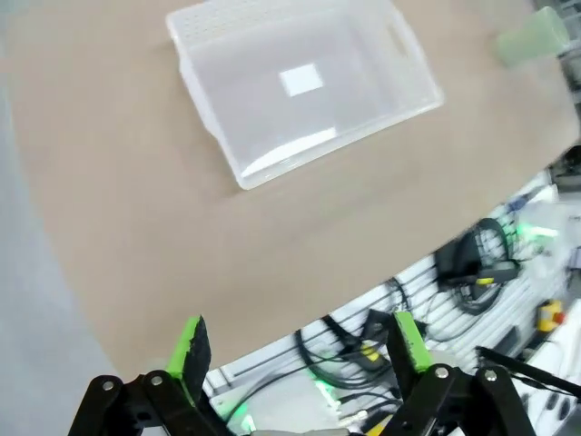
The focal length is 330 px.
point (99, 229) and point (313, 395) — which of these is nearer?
point (99, 229)

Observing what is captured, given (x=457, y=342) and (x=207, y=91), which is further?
(x=457, y=342)

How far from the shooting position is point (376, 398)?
1.853 ft

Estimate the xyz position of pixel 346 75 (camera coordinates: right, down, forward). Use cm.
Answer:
(7.8, -20.3, 42.1)

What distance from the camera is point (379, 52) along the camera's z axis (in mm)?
427

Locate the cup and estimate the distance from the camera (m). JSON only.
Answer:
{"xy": [536, 37], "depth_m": 0.428}

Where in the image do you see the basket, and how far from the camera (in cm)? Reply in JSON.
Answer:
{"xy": [263, 113], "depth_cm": 39.1}

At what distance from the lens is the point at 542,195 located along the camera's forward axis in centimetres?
74.5

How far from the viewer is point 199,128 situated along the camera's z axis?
0.37 m

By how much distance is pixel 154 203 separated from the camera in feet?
1.18

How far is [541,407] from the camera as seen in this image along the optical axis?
0.70m

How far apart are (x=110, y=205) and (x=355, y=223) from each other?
0.31 m

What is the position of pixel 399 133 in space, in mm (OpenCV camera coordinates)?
(158, -128, 445)

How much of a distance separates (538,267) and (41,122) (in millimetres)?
1104

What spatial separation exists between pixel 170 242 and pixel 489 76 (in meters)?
0.62

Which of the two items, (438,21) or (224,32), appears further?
(438,21)

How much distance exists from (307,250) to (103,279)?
256 millimetres

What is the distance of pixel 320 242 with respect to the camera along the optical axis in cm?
41.5

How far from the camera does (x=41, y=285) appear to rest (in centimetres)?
40.4
